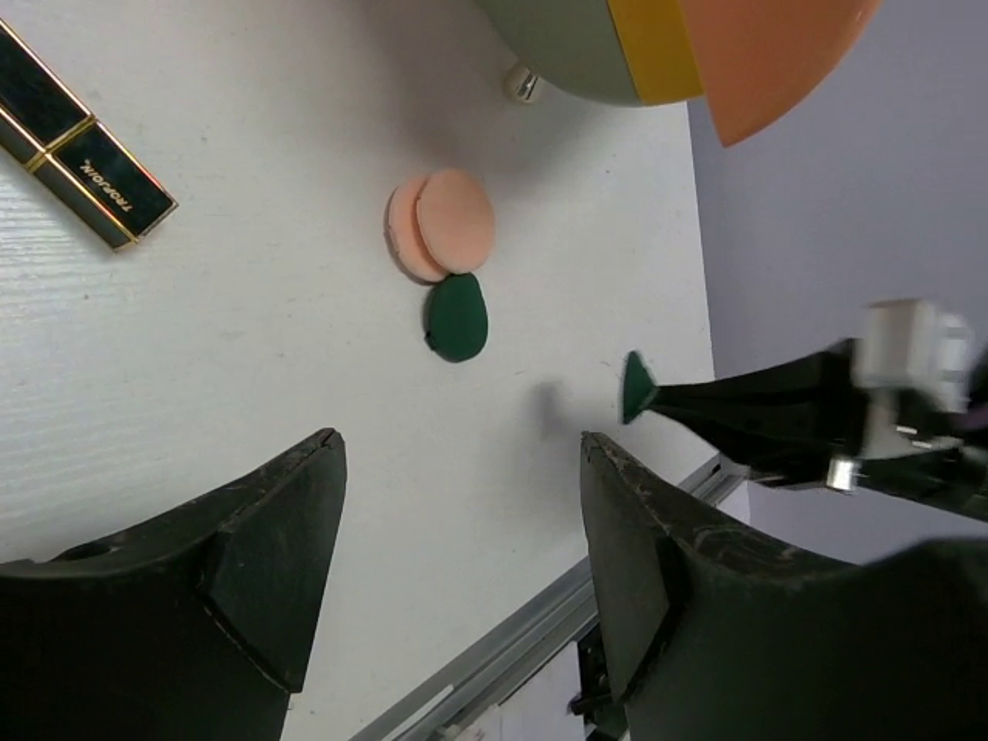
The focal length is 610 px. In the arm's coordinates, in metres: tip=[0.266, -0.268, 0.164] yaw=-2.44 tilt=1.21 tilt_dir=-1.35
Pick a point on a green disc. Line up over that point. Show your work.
Green disc: at (454, 309)
Where the gripper would land: (181, 439)
Gap right in the picture ≈ 0.147 m
Gap up in the picture ≈ 0.075 m
Picture right, in the arm's axes = (cos(yaw), sin(yaw)) = (cos(-2.44), sin(-2.44)) = (-0.764, -0.645)
Picture up, in the arm's axes = (-sin(yaw), cos(yaw)) = (0.645, -0.764)
Move = gap right × picture right + gap up × picture up = 0.147 × (-0.764, -0.645) + 0.075 × (0.645, -0.764) = (-0.064, -0.152) m
New position = tip + move = (0.266, -0.268) + (-0.064, -0.152) = (0.202, -0.420) m
Length of the move = √((-0.064)² + (-0.152)²) = 0.165 m
Lined up before moving (within 0.02 m)? 0.165 ≥ 0.02, so no
